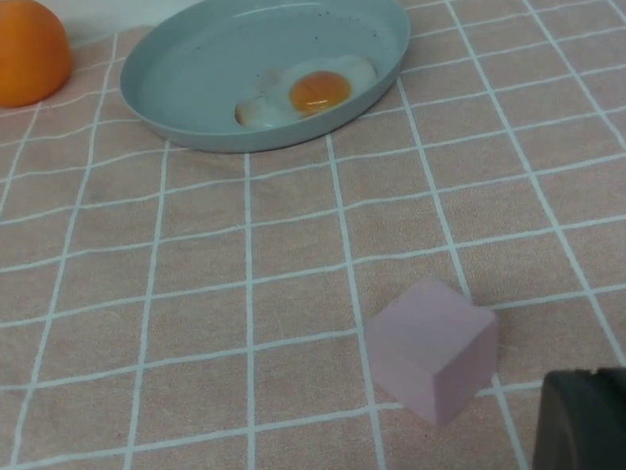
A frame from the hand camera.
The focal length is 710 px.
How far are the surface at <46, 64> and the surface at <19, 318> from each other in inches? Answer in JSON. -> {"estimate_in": 8.4}
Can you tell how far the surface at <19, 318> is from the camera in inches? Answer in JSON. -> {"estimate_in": 13.5}
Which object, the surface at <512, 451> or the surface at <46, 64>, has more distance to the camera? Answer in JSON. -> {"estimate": "surface at <46, 64>"}
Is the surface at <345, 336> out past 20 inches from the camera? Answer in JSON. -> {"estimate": false}
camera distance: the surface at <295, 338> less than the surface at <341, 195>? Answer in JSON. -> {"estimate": true}
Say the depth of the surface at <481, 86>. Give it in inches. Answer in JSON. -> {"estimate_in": 16.6}
